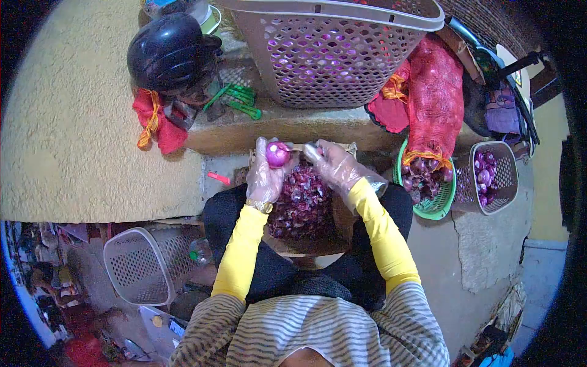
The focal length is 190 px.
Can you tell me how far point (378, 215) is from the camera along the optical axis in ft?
1.069

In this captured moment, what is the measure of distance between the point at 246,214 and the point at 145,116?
45.1cm

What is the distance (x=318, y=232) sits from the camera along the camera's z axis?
818mm

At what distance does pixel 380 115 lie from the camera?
529 millimetres

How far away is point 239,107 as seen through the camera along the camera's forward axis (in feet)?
1.891

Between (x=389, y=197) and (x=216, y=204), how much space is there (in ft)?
1.890

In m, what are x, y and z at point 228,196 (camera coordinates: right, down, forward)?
(-0.212, 0.047, 0.671)

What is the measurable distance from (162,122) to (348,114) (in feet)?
1.930

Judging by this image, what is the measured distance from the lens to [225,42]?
62.0 cm

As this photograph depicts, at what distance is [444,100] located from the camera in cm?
43.5

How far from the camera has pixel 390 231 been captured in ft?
1.042

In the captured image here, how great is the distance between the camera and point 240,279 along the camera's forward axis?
34.4 centimetres

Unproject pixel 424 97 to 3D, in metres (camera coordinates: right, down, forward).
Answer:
(0.468, -0.295, 0.463)

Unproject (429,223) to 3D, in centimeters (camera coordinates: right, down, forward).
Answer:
(83.3, 23.0, 85.4)

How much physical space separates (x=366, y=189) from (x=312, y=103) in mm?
305

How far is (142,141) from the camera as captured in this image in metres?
0.457

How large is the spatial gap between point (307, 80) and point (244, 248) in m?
0.395

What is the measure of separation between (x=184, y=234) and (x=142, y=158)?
375mm
